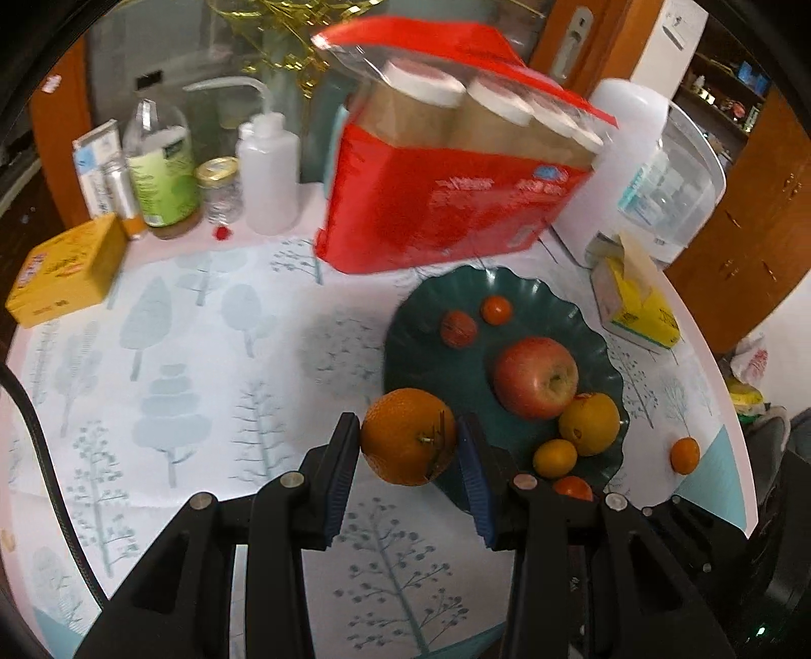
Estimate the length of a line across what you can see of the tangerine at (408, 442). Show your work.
Actual span ~ 3.7 cm
Edges: (408, 388), (408, 485)
Span in the image = 485 - 388 = 97 px
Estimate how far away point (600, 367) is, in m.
0.276
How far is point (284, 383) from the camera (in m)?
0.221
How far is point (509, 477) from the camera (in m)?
0.074
